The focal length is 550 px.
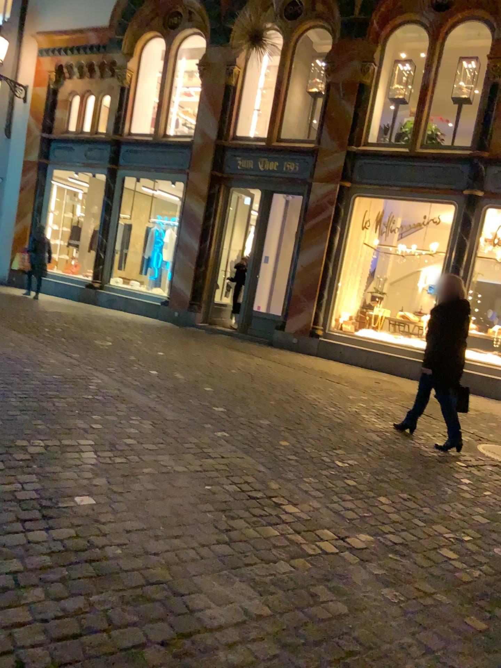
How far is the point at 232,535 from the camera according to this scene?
273 centimetres

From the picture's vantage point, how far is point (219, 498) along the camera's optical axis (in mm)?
3156

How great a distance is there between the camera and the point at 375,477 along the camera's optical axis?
3.99 meters

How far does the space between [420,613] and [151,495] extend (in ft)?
4.75

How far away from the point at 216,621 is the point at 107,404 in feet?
9.02

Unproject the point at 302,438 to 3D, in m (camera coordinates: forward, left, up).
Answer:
(4.64, -0.44, -0.94)

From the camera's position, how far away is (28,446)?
3.34 meters

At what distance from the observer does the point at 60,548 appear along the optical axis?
2.31 m

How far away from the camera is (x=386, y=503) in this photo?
355 centimetres

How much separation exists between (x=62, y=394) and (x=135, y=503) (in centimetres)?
194

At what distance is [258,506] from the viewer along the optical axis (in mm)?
3150

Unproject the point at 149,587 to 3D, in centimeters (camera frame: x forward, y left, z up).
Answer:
(216, 39, -101)

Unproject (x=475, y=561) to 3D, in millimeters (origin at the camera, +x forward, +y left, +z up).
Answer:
(2963, -1205, -1253)

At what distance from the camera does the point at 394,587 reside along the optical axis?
8.32 feet

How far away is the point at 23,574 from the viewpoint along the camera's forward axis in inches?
82.0
